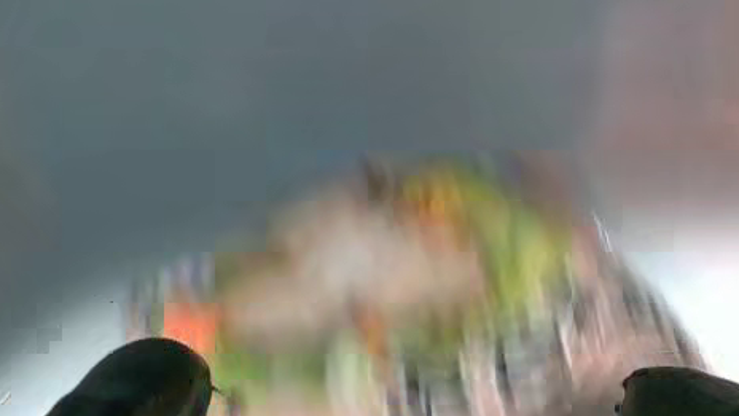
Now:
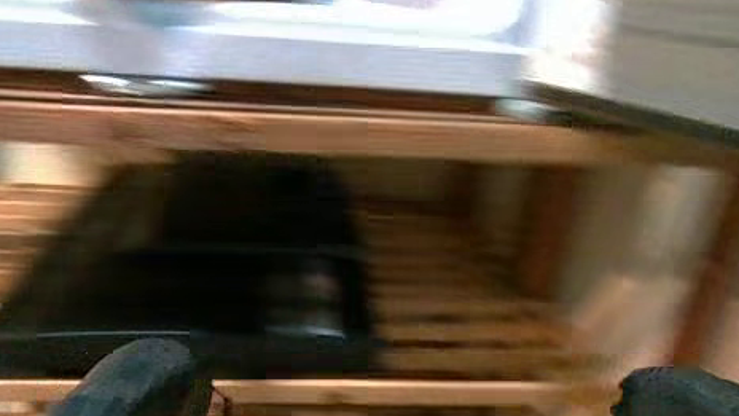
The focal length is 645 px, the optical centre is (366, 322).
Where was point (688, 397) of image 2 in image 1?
on the gripper
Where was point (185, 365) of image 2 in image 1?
on the gripper
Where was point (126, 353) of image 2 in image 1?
on the gripper
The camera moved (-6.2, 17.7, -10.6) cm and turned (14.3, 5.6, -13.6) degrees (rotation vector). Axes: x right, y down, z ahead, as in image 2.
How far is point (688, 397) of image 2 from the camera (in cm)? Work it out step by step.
Match in image 1: it moves with the camera, so can't triangulate
Depth by eye ≈ 8.3 cm
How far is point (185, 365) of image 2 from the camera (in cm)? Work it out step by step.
Match in image 1: it moves with the camera, so can't triangulate
Depth by eye ≈ 8.9 cm
